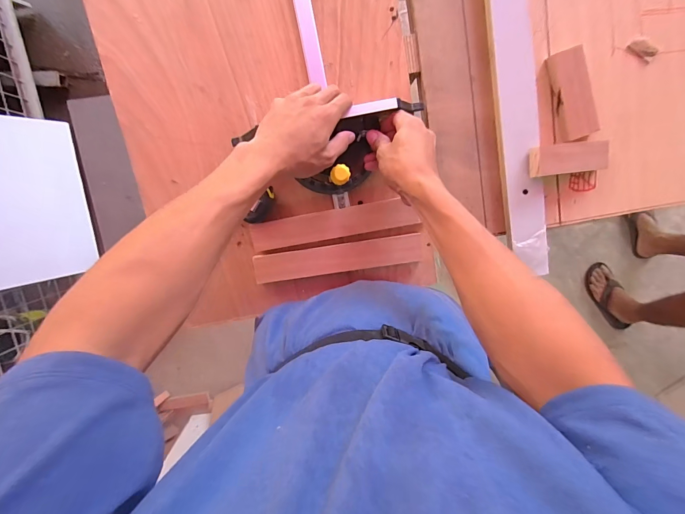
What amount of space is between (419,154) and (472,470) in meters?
0.32

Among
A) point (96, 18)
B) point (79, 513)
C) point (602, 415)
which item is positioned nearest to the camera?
point (79, 513)

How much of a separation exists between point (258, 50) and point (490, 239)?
16.57 inches

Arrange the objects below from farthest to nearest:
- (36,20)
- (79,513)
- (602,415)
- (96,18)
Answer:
(36,20) → (96,18) → (602,415) → (79,513)

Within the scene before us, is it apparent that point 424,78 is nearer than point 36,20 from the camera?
Yes

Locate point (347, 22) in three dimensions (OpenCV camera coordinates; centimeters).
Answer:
(0.7, -33.7, 49.0)

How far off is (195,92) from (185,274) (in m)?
0.34

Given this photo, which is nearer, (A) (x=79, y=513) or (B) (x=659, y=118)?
(A) (x=79, y=513)

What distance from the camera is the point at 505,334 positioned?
0.996 feet

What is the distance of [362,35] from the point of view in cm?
49.4

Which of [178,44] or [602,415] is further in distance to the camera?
[178,44]

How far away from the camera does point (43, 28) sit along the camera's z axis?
1.26 meters

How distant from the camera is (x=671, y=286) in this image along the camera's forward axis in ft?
4.40

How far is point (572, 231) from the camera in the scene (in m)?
1.37

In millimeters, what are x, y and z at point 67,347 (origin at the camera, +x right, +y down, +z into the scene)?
(-176, 58, 218)

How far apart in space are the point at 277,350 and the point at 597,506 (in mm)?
327

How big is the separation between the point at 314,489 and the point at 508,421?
0.461 feet

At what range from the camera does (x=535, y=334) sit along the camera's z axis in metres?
0.28

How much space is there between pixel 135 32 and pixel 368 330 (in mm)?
531

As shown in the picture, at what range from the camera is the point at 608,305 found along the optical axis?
4.324ft

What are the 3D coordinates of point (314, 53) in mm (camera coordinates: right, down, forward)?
(-41, -290, 488)

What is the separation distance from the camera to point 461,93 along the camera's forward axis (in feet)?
1.65

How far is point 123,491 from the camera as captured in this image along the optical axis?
0.18 m
